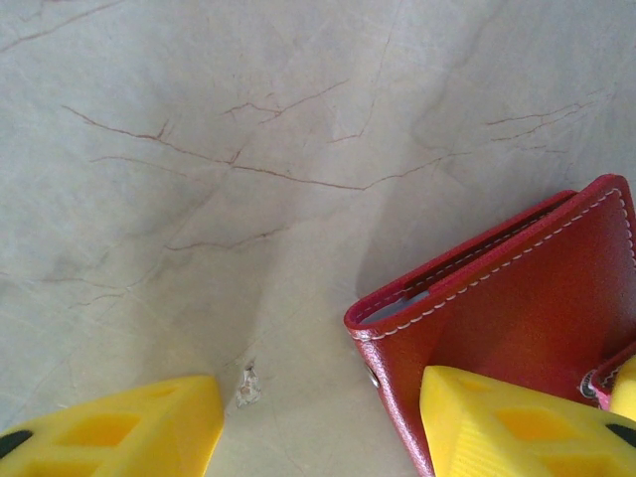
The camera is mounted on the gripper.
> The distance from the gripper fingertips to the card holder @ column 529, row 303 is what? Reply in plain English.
The card holder @ column 529, row 303 sits 5.5 cm from the gripper's fingertips.
